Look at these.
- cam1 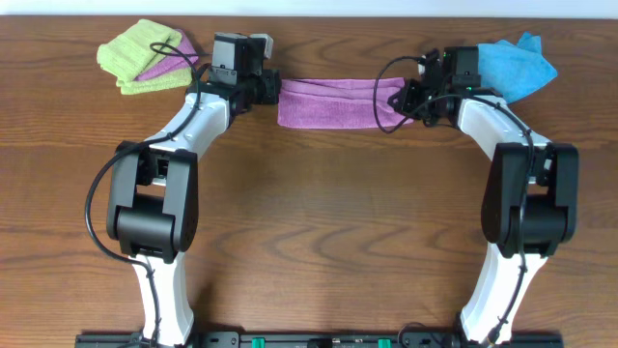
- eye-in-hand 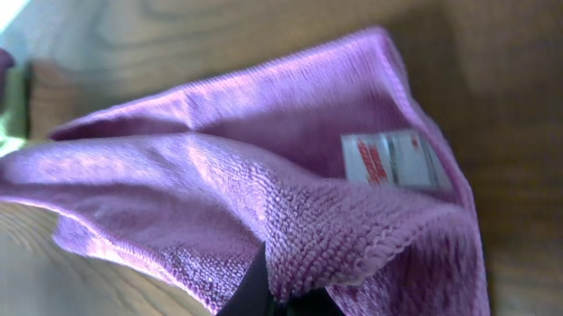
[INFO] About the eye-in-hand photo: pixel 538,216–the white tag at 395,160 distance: 0.04 metres
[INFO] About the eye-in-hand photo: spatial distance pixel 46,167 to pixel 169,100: 0.12 metres
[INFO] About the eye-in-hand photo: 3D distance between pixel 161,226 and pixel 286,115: 0.11 metres
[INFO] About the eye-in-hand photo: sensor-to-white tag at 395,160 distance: 0.11 metres
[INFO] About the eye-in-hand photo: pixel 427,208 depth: 0.09 metres
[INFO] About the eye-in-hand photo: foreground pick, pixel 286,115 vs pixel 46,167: pixel 286,115
